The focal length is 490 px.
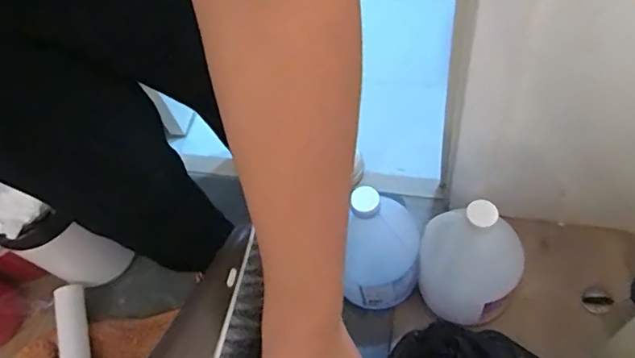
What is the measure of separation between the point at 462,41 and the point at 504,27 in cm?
5.8

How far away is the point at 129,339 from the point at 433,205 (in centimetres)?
61.1

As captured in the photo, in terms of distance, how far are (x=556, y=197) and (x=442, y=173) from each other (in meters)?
0.204

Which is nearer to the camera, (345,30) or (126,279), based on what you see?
(345,30)

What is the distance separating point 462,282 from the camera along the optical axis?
71.8 cm

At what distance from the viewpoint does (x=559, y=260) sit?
863mm

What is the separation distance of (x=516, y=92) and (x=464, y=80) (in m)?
0.070

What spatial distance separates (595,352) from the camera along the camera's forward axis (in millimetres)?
779

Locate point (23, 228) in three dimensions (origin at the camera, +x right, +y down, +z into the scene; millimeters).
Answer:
(-442, 75, 745)

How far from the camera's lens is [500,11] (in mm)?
558

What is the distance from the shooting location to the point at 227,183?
3.509ft

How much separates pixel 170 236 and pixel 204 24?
433 mm

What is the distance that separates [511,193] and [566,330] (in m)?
0.239

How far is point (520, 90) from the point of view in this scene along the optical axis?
652mm

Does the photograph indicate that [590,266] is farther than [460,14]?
Yes

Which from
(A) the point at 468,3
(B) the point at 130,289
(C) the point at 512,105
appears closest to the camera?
(A) the point at 468,3

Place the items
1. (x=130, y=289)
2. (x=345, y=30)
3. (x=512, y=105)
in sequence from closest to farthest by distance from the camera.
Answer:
(x=345, y=30) < (x=512, y=105) < (x=130, y=289)

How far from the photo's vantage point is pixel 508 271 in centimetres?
68.1

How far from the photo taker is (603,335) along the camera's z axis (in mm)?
789

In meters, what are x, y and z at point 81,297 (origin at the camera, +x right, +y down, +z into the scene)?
(-0.435, 0.218, 0.914)

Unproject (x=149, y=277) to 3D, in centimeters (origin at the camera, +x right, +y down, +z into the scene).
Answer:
(-32.8, 19.3, 96.6)

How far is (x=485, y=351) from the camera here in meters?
0.679

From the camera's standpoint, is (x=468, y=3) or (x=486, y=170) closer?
(x=468, y=3)
